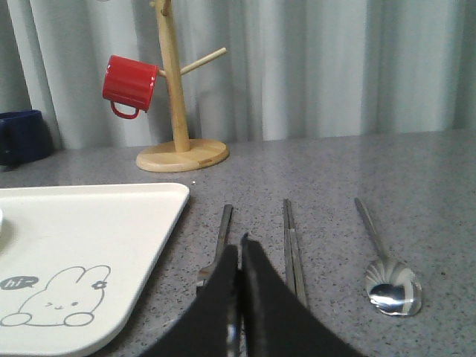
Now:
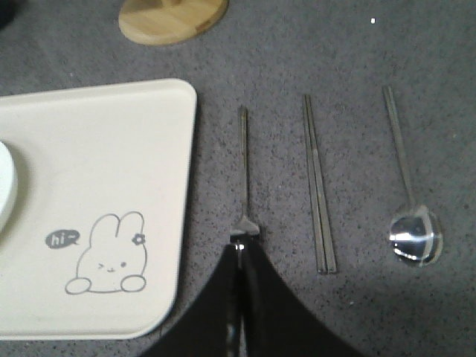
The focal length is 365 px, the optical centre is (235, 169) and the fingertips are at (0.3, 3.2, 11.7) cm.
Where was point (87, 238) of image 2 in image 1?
[45, 283]
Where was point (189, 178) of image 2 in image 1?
[165, 243]
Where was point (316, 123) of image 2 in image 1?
[295, 216]
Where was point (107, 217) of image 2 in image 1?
[73, 268]
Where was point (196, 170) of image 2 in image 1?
[175, 241]
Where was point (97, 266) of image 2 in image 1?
[45, 304]
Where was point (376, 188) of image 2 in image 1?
[351, 258]
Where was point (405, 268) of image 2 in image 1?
[385, 317]
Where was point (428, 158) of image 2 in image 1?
[400, 240]
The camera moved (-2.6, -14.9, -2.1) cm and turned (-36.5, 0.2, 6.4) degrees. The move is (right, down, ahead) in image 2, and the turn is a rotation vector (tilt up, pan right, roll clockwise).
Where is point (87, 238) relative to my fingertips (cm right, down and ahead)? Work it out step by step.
In image 1: (45, 283)
Lens distortion: small
With the camera's turn undone = (45, 283) rotated by (36.5, -0.2, -6.4) degrees = (45, 64)
Shift in y = 64 − 238 = -174 px
Pixels from centre = 64 − 169 = -105 px
Depth = (focal length × move down − pixels from centre × move ahead) ÷ shift = (365 × (-14.9) − (-105) × (-2.1)) ÷ (-174) = (-5438.5 − 220.5) ÷ (-174) = -5659 ÷ (-174) = 32.5 cm
Right of the camera ≈ -13.1 cm
Down from the camera ≈ 6.0 cm
Offset = (right, down, depth) − fingertips = (-13.1, 6.0, 32.5) − (0.3, 3.2, 11.7) = (-13.4, 2.8, 20.8) cm
Would the fingertips close on that exact spot? no
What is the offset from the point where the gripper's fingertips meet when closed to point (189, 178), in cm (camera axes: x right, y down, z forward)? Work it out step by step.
In image 1: (165, 243)
Lens distortion: small
With the camera's turn undone = (165, 243) rotated by (36.5, -0.2, -6.4) degrees = (154, 8)
Shift in y = 8 − 178 = -170 px
Pixels from centre = 8 − 169 = -161 px
Depth = (focal length × move down − pixels from centre × move ahead) ÷ shift = (365 × (-14.9) − (-161) × (-2.1)) ÷ (-170) = (-5438.5 − 338.1) ÷ (-170) = -5776.6 ÷ (-170) = 34.0 cm
Right of the camera = (x − centre x) × depth ÷ focal length = (189 − 235) × 34.0 ÷ 365 = -4.3 cm
Down from the camera = (y − centre y) × depth ÷ focal length = (178 − 169) × 34.0 ÷ 365 = 0.8 cm
Offset = (right, down, depth) − fingertips = (-4.3, 0.8, 34.0) − (0.3, 3.2, 11.7) = (-4.6, -2.4, 22.3) cm
Would the fingertips close on that exact spot? no
